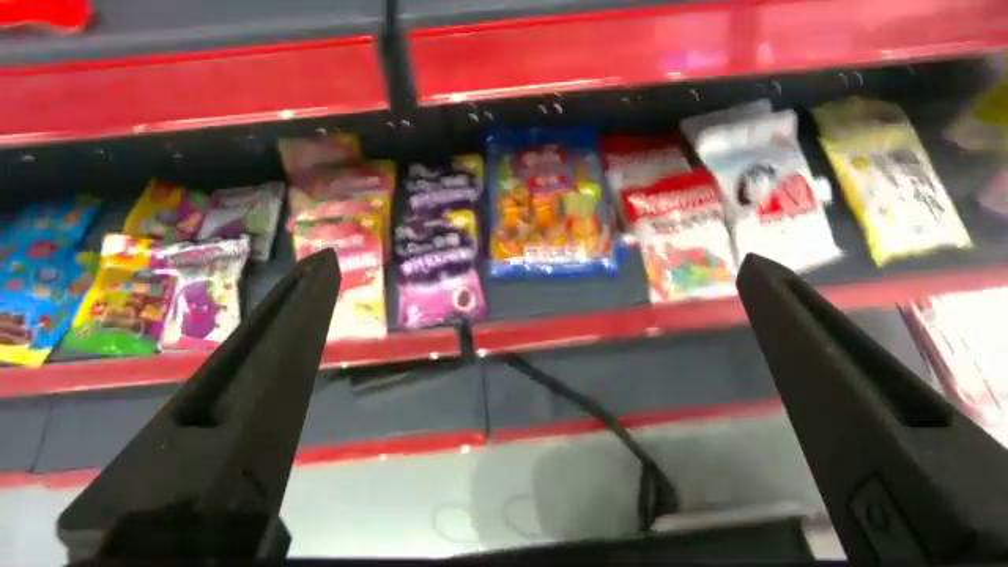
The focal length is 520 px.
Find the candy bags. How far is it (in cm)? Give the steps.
Pixel: (544, 205)
Opposite edges: (489, 204), (610, 201)
Span in pixels = sqrt((610 - 489)^2 + (204 - 201)^2) = 121 px
True span ≈ 15.6 cm
Distance = focal length * true span / span in pixels = 520 * 15.6 / 121 = 67.0 cm
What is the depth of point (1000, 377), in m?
1.05
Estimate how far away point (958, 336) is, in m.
1.10
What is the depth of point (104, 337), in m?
0.63
